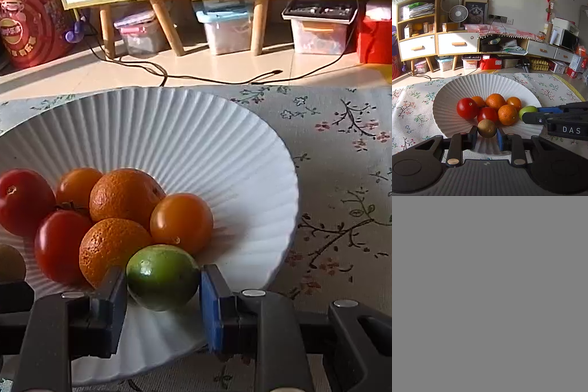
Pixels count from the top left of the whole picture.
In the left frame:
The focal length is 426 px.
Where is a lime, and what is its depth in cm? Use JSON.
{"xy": [163, 277], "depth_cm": 13.6}
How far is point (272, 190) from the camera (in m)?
0.199
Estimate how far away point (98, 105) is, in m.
0.290
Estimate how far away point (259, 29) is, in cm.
102.5
